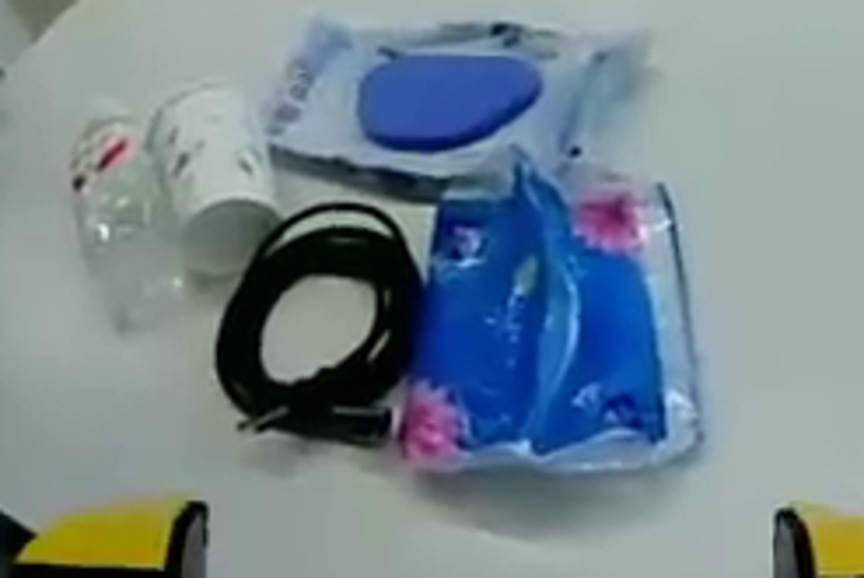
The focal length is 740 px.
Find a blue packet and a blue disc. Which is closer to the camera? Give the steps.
Blue packet: at (554, 320), depth ≈ 26.2 cm
Blue disc: at (442, 99), depth ≈ 39.8 cm
Compare the depths: 26.2 < 39.8
Closer to the camera: blue packet
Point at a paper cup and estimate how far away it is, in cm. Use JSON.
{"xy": [211, 152], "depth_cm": 34.7}
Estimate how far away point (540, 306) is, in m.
0.273
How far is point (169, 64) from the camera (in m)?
0.557
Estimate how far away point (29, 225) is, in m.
0.463
